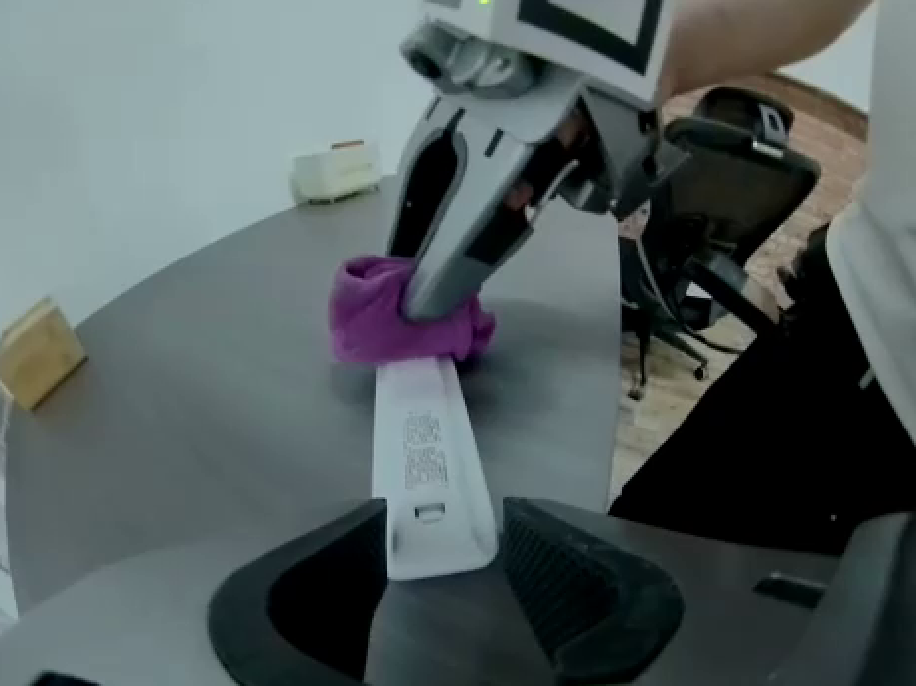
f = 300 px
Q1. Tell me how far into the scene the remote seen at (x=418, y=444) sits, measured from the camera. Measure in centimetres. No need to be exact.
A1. 12 centimetres.

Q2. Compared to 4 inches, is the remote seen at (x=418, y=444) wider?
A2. Nope.

